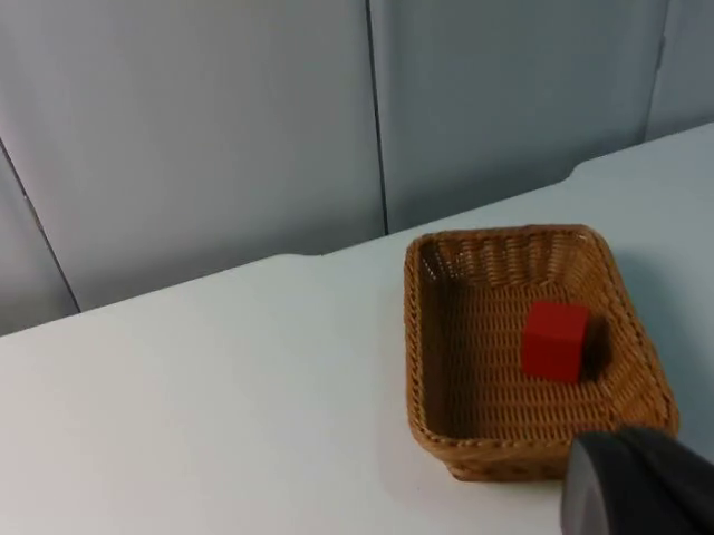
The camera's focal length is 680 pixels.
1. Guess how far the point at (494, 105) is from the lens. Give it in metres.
0.861
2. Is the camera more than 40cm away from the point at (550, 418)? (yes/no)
yes
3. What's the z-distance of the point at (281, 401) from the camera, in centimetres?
64.9
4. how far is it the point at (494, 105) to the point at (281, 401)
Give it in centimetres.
46.5
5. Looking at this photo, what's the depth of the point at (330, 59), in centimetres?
74.9
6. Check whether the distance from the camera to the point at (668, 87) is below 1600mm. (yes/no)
yes
